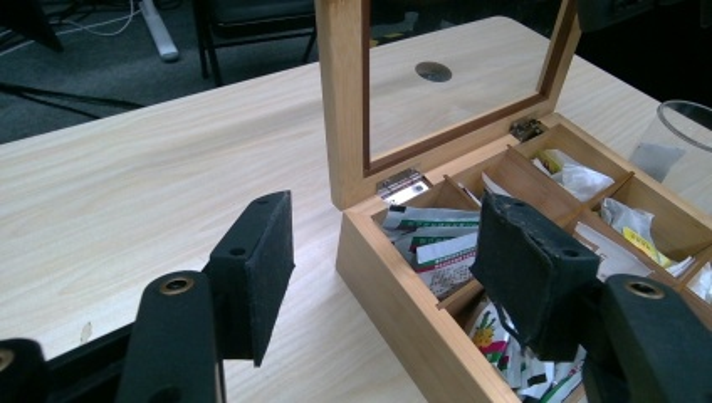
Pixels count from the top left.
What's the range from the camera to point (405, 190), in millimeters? around 245 millimeters
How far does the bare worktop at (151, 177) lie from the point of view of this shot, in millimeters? around 322 millimeters
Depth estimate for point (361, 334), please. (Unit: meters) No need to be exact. around 0.26 meters
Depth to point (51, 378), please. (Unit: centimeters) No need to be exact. around 5 centimeters
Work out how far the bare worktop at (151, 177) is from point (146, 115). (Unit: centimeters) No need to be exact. around 9 centimeters
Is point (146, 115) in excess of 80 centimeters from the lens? no
